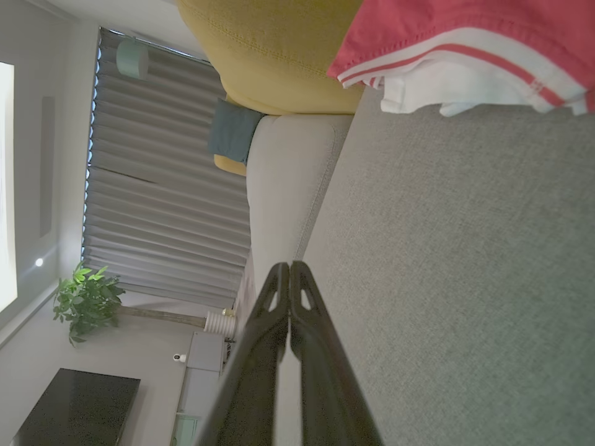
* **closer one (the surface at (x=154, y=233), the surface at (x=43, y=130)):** the surface at (x=43, y=130)
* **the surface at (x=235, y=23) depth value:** 0.46 m
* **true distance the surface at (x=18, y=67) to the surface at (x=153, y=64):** 1.19 m
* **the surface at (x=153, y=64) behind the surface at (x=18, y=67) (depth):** 0.79 m
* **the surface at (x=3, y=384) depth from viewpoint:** 2.34 m
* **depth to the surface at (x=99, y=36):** 3.13 m
